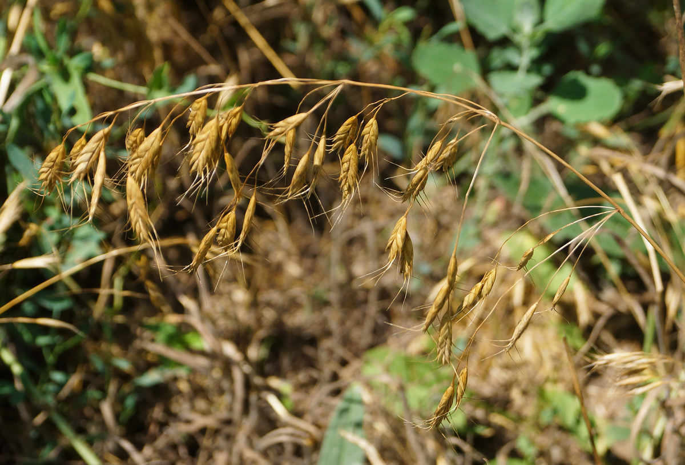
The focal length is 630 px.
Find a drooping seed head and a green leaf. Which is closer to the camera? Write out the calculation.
Drooping seed head: at (52, 168), depth ~ 16.5 cm
Green leaf: at (585, 99), depth ~ 27.9 cm
Depths: 16.5 < 27.9
Closer: drooping seed head
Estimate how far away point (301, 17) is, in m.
0.34
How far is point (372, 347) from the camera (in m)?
0.31
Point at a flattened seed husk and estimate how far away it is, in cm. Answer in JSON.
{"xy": [97, 184], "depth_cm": 16.2}
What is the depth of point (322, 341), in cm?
30.6
